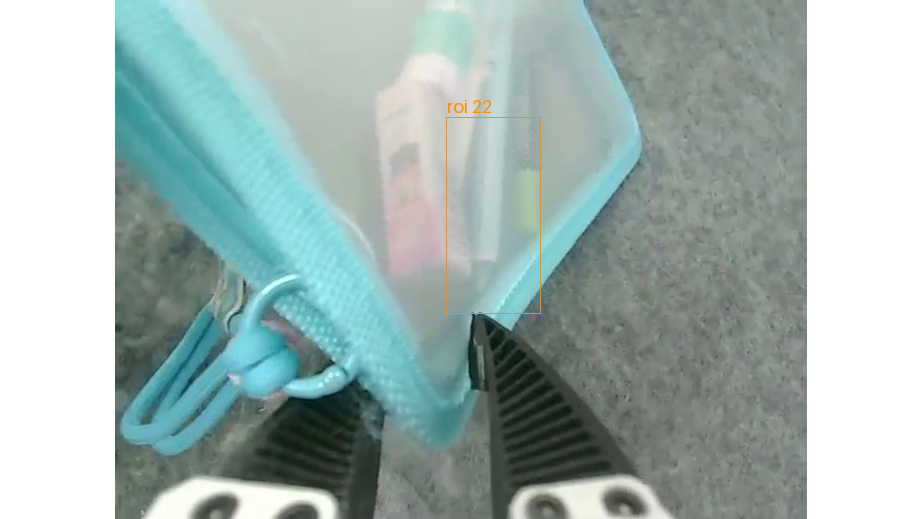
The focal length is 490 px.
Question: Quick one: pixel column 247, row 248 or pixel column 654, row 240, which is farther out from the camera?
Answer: That's pixel column 654, row 240.

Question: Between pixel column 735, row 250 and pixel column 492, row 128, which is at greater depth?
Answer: Pixel column 735, row 250 sits farther back.

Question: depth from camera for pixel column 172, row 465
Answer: The depth is 17.8 cm.

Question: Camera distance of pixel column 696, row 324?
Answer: Depth: 24.2 cm.

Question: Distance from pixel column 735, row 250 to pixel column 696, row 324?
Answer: Just about 4.6 cm.

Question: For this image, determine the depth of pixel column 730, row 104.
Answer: Close to 26.4 cm.

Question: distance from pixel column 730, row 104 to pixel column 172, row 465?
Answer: approx 30.7 cm

